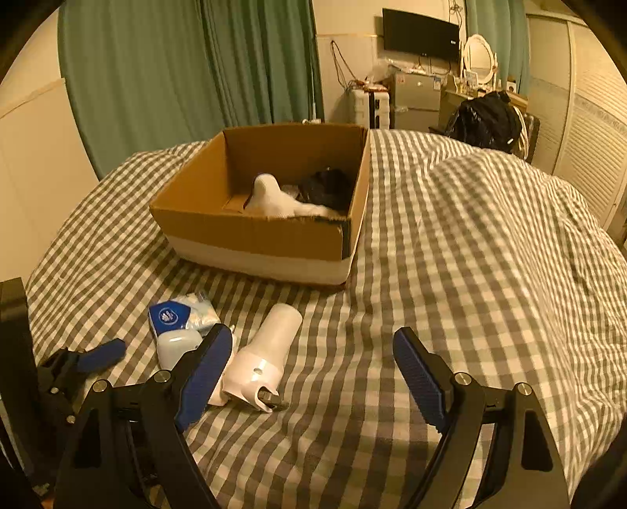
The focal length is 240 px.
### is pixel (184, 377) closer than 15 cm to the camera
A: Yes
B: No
A

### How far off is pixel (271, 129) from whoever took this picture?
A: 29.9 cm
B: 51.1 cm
A

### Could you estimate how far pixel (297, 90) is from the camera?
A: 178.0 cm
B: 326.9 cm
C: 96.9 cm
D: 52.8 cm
A

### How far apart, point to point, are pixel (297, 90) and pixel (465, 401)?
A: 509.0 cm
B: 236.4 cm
B

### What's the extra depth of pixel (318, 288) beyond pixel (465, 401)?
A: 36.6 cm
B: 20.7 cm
B

